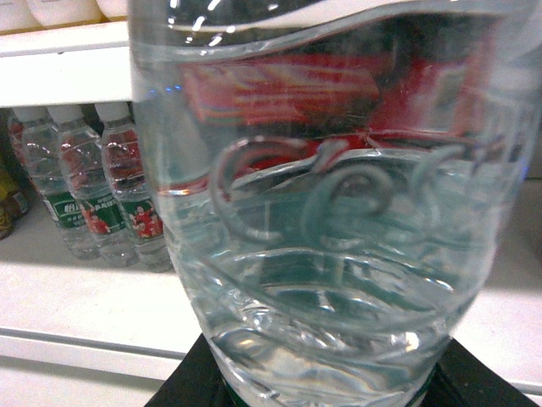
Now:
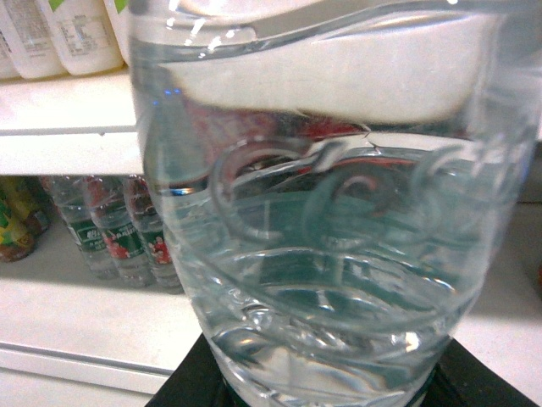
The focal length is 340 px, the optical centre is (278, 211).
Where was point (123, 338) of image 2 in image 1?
[101, 317]
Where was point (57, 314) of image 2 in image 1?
[32, 294]
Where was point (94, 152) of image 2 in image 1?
[54, 79]
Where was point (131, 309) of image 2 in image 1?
[112, 288]
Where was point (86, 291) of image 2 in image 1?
[65, 271]
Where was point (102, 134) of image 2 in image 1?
[62, 56]
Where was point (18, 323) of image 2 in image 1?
out of view
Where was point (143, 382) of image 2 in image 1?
[122, 363]
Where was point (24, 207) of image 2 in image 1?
[1, 187]
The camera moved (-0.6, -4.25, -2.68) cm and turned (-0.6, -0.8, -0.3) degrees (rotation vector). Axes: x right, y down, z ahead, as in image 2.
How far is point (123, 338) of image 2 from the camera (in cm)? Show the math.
Same point in image 1: (101, 317)
Lens distortion: small
Without the rotation = (101, 317) rotated by (0.6, 0.8, 0.3) degrees = (107, 311)
Shift in y = 311 - 338 = -27 px
Pixels from centre = 311 - 211 = 100 px
Depth = (focal length × move down - pixels from centre × move ahead) / shift = (340 × (-4.25) - 100 × (-2.68)) / (-27) = (-1445 - (-268)) / (-27) = -1177 / (-27) = 43.6 cm
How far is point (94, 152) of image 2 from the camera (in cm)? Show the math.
Same point in image 1: (54, 79)
Lens distortion: small
Without the rotation = (54, 79) rotated by (0.6, 0.8, 0.3) degrees = (61, 75)
Shift in y = 75 - 152 = -77 px
Pixels from centre = 75 - 211 = -136 px
Depth = (focal length × move down - pixels from centre × move ahead) / shift = (340 × (-4.25) - (-136) × (-2.68)) / (-77) = (-1445 - 364.48) / (-77) = -1809.48 / (-77) = 23.5 cm
